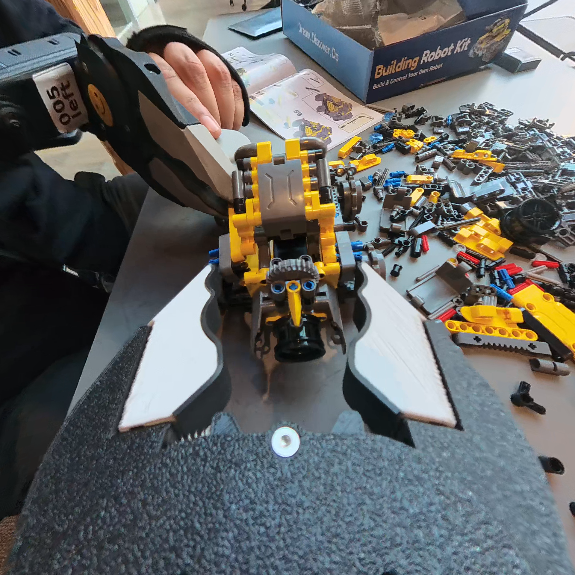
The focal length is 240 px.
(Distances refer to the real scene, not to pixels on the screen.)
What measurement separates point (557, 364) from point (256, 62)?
0.52 metres

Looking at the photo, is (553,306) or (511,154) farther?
(511,154)

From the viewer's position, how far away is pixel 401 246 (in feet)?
0.69

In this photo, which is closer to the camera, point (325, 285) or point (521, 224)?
point (325, 285)

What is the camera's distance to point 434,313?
17.6 centimetres

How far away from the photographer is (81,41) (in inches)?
6.10

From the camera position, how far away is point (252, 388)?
162mm

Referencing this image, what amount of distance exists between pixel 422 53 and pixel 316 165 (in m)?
0.32

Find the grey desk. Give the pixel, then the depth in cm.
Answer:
(161, 249), 23.0 cm

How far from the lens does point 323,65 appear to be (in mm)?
396

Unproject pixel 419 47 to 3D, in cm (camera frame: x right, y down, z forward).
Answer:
(16.4, -29.9, 30.0)

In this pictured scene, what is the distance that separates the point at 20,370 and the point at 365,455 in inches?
12.50

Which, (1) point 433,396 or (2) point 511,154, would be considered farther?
(2) point 511,154

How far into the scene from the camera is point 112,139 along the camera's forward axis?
0.20 meters

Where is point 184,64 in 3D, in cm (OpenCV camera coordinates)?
(-7.2, -15.6, 16.9)

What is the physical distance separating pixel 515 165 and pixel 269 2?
4.03m

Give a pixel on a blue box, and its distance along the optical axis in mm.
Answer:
(404, 62), 308 mm

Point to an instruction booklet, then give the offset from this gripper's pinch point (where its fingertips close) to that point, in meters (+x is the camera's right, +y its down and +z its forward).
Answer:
(311, 99), offset (0.034, -0.252, 0.188)

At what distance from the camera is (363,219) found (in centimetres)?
23.0

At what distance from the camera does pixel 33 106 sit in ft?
0.51
